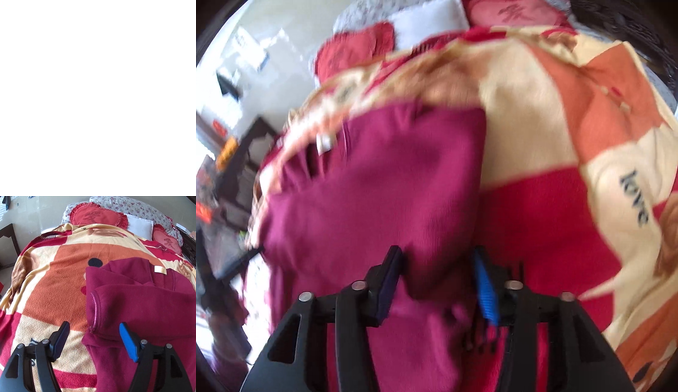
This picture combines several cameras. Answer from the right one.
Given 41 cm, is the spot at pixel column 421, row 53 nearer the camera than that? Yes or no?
Yes
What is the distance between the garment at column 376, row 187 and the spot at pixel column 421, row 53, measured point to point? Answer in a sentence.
A straight line from the garment at column 376, row 187 to the spot at pixel column 421, row 53 would be 28.1 cm long.
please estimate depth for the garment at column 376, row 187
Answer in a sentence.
The distance between the lens and the garment at column 376, row 187 is 16.1 cm.
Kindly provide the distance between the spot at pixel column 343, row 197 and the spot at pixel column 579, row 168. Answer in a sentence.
distance from the spot at pixel column 343, row 197 to the spot at pixel column 579, row 168 is roughly 23.3 cm
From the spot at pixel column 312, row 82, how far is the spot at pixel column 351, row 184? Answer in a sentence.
The spot at pixel column 312, row 82 and the spot at pixel column 351, row 184 are 137.2 cm apart.
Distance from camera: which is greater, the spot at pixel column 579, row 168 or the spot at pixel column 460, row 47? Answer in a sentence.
Out of the spot at pixel column 579, row 168 and the spot at pixel column 460, row 47, the one further from the camera is the spot at pixel column 460, row 47.
